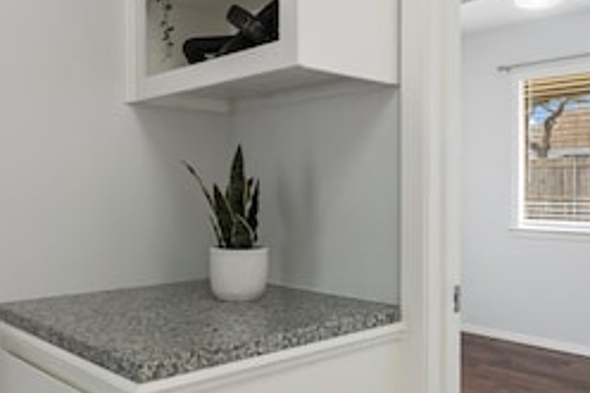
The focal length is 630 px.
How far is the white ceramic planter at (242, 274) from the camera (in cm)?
136.7
